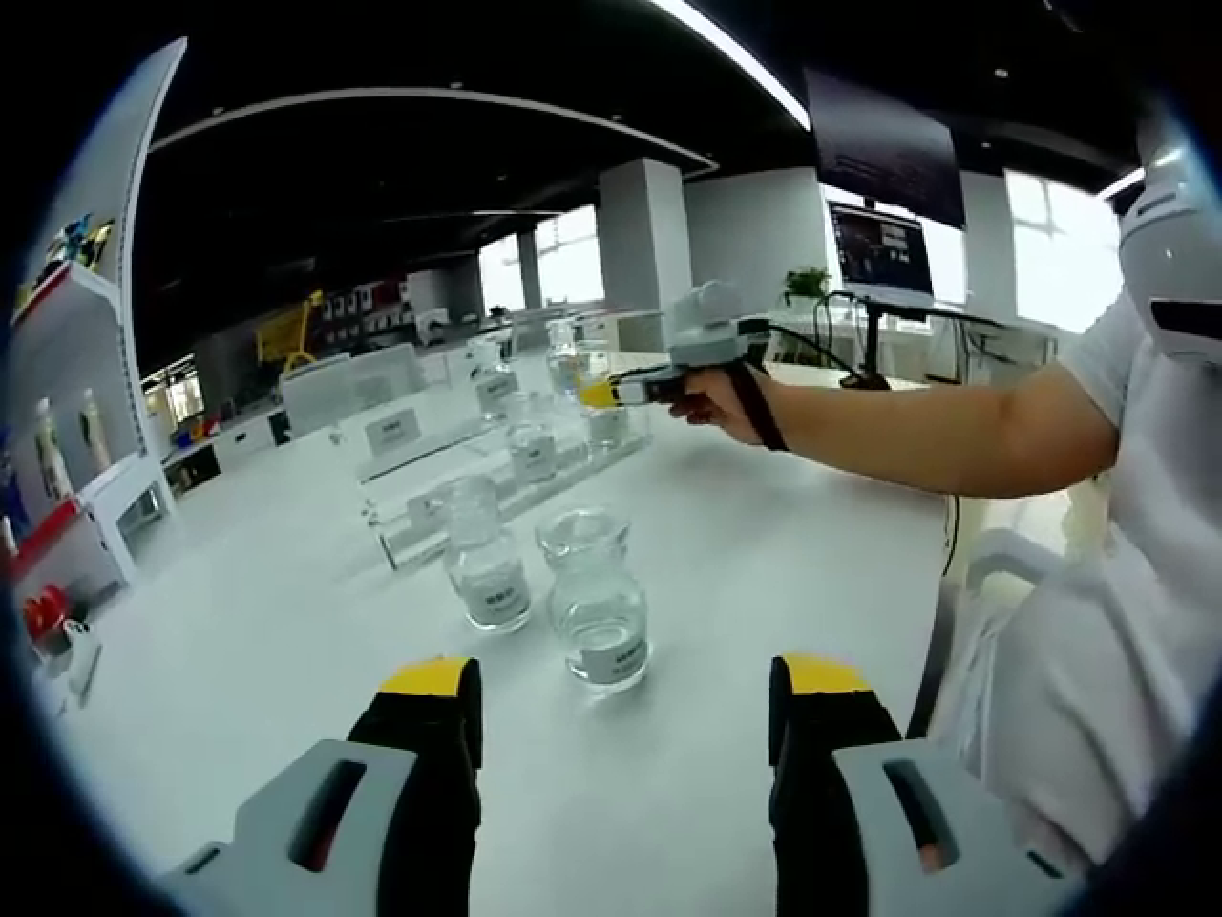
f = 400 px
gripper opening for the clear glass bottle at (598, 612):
4.5cm
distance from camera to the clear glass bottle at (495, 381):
39.1cm
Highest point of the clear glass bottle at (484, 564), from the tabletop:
9.0cm
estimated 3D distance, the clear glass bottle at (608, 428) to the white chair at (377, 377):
90.7cm
